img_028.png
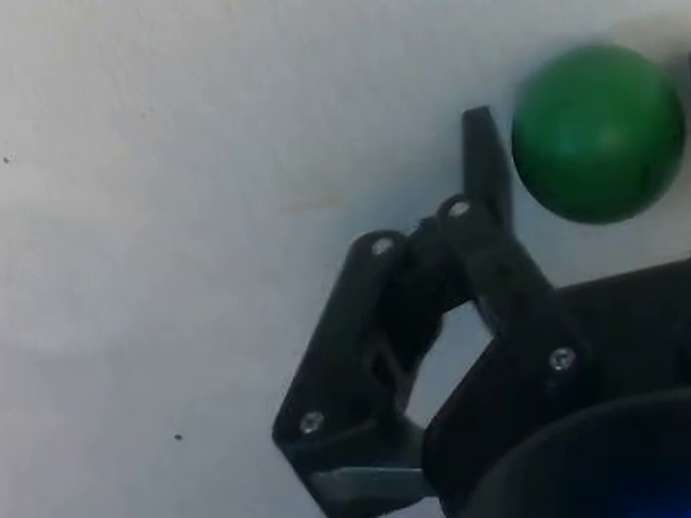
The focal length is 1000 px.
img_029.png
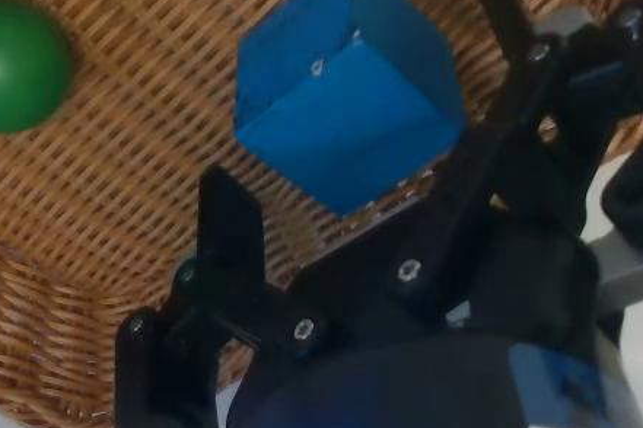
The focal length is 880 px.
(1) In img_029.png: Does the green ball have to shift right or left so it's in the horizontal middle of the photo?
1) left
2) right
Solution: 2
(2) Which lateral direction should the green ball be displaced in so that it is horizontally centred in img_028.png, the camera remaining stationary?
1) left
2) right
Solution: 1
